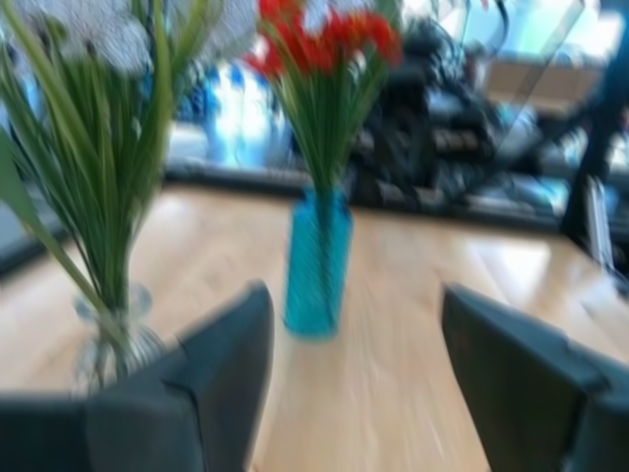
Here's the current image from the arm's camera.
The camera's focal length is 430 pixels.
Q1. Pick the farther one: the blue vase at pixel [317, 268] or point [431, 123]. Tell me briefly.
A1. Point [431, 123] is the farther one.

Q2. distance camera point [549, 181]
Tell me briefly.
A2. 758 millimeters or so.

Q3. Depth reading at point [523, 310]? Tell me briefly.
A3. It's roughly 481 millimeters from the lens.

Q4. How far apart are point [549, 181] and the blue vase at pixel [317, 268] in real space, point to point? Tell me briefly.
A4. That's roughly 591 millimeters.

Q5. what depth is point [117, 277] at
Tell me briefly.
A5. About 212 millimeters from the camera.

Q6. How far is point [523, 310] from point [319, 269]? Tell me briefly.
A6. Roughly 269 millimeters.

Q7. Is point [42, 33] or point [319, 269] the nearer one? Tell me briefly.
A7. Point [42, 33] is closer to the camera.

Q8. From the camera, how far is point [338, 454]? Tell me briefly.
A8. The depth is 279 millimeters.

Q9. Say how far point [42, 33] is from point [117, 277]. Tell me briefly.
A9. About 110 millimeters apart.

